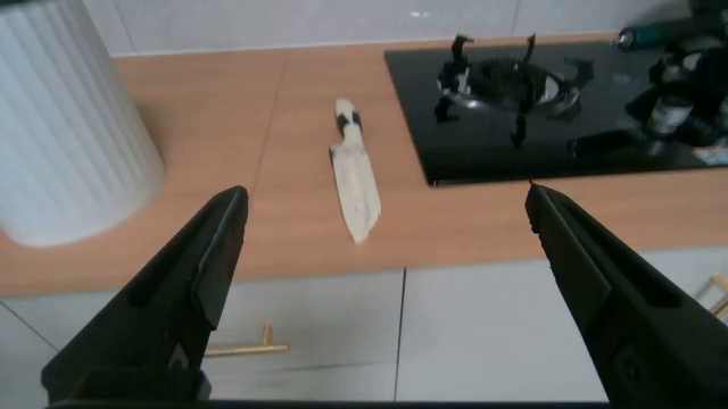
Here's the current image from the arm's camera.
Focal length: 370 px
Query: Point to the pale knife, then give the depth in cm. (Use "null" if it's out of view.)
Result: (x=354, y=175), 42.9 cm
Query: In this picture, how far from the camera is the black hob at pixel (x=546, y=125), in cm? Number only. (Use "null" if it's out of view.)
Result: 51.3
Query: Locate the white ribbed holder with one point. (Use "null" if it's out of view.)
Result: (x=63, y=125)
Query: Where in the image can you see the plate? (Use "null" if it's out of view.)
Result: null
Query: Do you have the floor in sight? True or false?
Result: False.
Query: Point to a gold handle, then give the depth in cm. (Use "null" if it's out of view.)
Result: (x=237, y=350), 43.6 cm
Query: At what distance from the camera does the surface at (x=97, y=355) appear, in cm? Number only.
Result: 6.7
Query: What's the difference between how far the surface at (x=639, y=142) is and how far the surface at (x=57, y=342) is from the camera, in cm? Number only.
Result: 9.0
